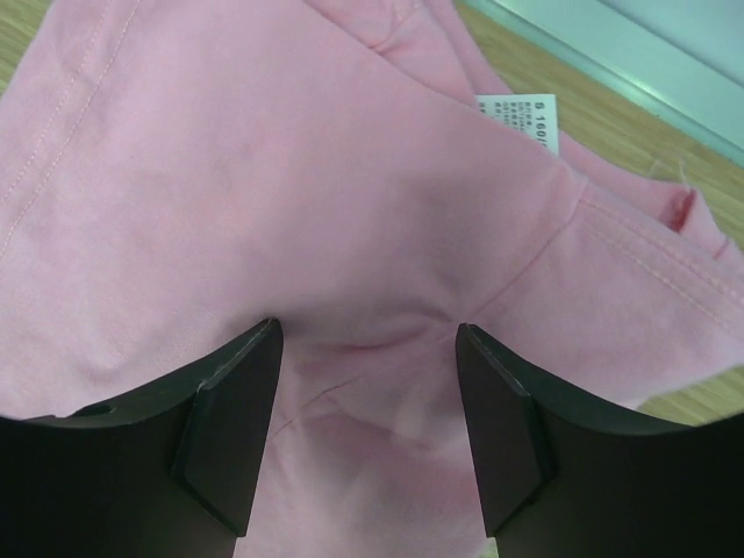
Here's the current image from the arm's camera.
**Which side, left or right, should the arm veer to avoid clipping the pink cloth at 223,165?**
Right

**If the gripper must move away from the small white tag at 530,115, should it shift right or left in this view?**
Left

